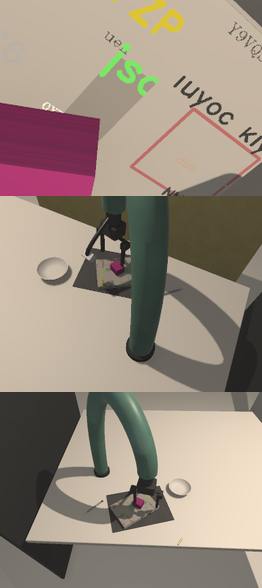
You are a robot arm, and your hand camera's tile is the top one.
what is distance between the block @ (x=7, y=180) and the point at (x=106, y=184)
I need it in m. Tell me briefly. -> The Euclidean distance from the block @ (x=7, y=180) to the point at (x=106, y=184) measures 0.046 metres.
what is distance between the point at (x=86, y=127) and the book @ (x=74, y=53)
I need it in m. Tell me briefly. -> The Euclidean distance from the point at (x=86, y=127) to the book @ (x=74, y=53) measures 0.023 metres.
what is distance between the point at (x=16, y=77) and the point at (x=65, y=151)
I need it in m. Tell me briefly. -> The Euclidean distance from the point at (x=16, y=77) to the point at (x=65, y=151) measures 0.028 metres.
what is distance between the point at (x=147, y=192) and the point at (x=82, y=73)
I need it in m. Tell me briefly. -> The Euclidean distance from the point at (x=147, y=192) to the point at (x=82, y=73) measures 0.052 metres.
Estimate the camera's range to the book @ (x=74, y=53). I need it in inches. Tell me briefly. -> In camera coordinates, the book @ (x=74, y=53) has a depth of 5.0 inches.
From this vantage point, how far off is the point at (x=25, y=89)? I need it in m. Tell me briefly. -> From where the picture was taken, the point at (x=25, y=89) is about 0.133 metres away.
